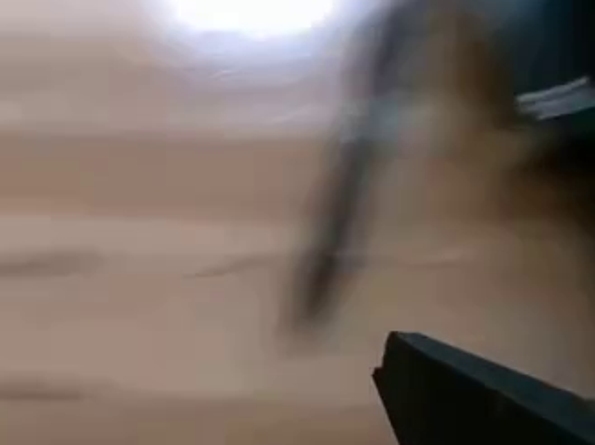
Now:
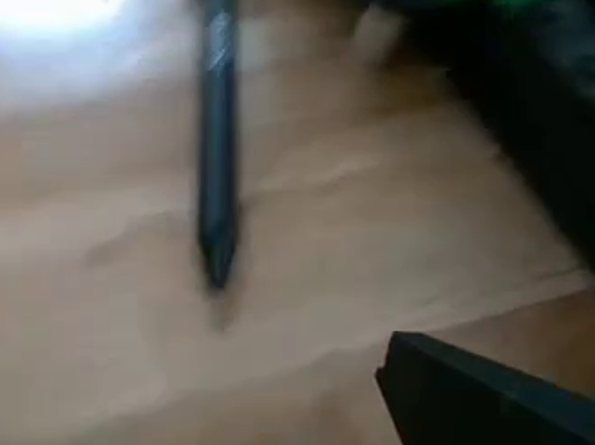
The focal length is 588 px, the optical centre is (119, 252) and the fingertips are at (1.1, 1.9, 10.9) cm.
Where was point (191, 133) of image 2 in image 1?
[329, 190]
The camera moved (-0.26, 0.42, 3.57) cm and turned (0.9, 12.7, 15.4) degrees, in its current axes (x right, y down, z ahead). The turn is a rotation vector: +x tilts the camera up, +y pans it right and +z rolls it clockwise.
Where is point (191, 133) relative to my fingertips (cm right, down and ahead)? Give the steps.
In image 1: (329, 190)
Lens distortion: small
With the camera's turn undone = (329, 190) rotated by (-0.9, -12.7, -15.4) degrees = (171, 168)
Disparity in y = 168 − 133 = 35 px
Pixels from centre = 168 − 252 = -84 px
Depth = (focal length × move down − pixels from centre × move ahead) ÷ disparity = (588 × 0.42 − (-84) × 3.57) ÷ 35 = (246.96 − (-299.88)) ÷ 35 = 546.84 ÷ 35 = 15.6 cm
Right of the camera = (x − centre x) × depth ÷ focal length = (191 − 119) × 15.6 ÷ 588 = 1.9 cm
Down from the camera = (y − centre y) × depth ÷ focal length = (133 − 252) × 15.6 ÷ 588 = -3.2 cm
Offset = (right, down, depth) − fingertips = (1.9, -3.2, 15.6) − (1.1, 1.9, 10.9) = (0.8, -5.1, 4.7) cm
Is that point where the fingertips would close? no
